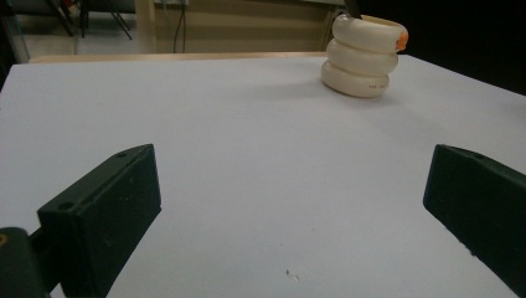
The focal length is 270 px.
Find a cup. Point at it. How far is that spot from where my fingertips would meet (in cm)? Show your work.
Where the fingertips would meet: at (285, 167), depth ≈ 11.4 cm
Cup: at (366, 45), depth ≈ 35.2 cm
Ahead = object depth - fingertip depth = 35.2 - 11.4 = 23.8 cm
Right of the fingertips ≈ 12.6 cm
Down from the fingertips ≈ -14.4 cm
Distance = √(ahead² + right² + down²) = √(23.8² + 12.6² + (-14.4)²) = 30.5 cm
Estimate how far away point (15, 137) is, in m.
0.22
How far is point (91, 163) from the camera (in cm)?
20.3
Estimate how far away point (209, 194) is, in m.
0.20
